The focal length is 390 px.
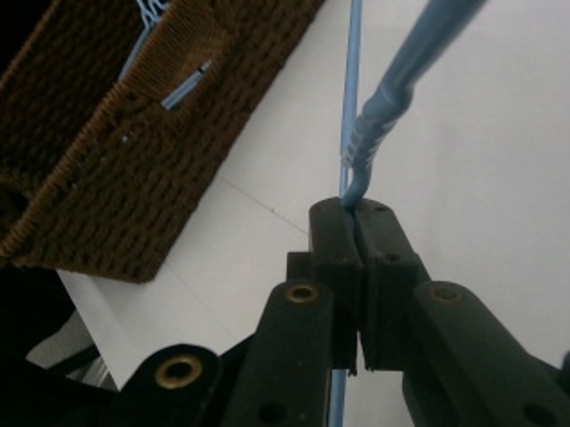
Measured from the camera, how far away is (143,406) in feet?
0.165

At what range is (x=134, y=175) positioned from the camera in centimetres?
31.6

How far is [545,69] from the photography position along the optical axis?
0.213 metres

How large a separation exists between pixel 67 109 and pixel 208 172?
25.5 centimetres

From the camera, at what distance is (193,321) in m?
0.317

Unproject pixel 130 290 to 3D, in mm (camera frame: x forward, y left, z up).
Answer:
(380, 144, -73)

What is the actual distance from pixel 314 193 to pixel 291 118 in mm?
80

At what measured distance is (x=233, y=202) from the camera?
1.102 feet

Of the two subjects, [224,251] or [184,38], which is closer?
[184,38]

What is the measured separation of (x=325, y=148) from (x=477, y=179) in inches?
4.50

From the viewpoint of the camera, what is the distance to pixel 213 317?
306mm

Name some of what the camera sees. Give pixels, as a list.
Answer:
- hanger (399, 69)

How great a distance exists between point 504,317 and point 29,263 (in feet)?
1.008

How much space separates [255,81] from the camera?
34.8cm

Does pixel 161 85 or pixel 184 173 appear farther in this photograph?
pixel 184 173

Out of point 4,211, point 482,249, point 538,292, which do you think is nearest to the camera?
point 538,292

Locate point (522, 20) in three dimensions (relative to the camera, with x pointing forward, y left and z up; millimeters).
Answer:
(232, -148, 120)

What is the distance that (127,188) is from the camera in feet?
1.038
